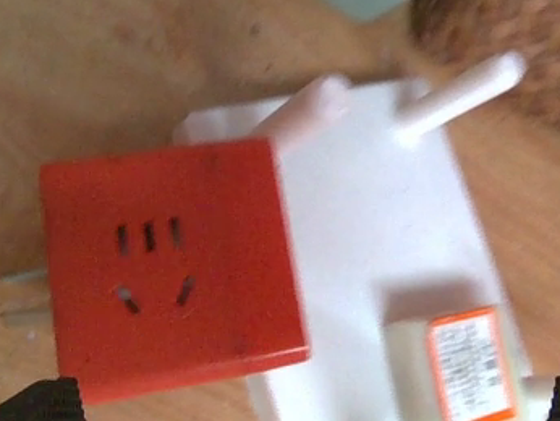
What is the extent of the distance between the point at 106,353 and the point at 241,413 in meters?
0.087

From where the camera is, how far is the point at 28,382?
0.194 meters

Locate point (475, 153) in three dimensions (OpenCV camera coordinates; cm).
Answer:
(9.7, -2.8, 30.7)

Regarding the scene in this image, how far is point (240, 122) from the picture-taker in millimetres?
230

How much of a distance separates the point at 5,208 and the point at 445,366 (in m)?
0.158

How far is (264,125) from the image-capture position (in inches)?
8.08

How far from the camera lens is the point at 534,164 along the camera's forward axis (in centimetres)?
32.7

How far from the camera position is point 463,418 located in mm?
225

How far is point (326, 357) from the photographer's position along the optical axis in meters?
0.225

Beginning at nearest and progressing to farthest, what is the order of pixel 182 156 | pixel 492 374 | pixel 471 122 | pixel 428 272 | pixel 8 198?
pixel 182 156 < pixel 8 198 < pixel 492 374 < pixel 428 272 < pixel 471 122

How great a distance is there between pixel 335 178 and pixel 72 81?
10.3cm

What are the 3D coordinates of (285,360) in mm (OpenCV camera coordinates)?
(1, 36, 155)

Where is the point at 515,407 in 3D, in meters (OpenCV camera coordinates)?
(0.089, 0.074, 0.236)

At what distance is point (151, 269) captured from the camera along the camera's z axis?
0.504 ft

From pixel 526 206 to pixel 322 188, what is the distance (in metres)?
0.132

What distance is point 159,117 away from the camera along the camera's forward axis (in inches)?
9.21

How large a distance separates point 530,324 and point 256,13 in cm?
19.2

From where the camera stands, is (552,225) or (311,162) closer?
(311,162)

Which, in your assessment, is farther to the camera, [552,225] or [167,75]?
[552,225]

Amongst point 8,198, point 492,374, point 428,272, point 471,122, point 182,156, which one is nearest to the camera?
point 182,156

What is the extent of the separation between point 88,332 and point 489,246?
0.207m

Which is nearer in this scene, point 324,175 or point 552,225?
point 324,175

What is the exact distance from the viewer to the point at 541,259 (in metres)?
0.311
